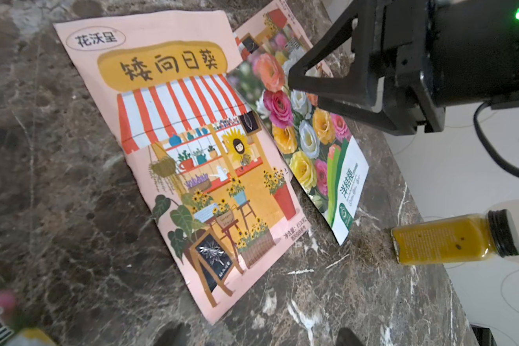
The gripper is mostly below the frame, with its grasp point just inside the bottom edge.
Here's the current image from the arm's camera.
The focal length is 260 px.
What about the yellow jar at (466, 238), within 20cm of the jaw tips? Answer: No.
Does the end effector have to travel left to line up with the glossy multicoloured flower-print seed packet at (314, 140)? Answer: No.
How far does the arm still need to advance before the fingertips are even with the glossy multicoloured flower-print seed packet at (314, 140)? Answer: 18.6cm.
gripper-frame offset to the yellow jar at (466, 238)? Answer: 20.9cm to the right, 6.9cm down, 15.3cm forward.
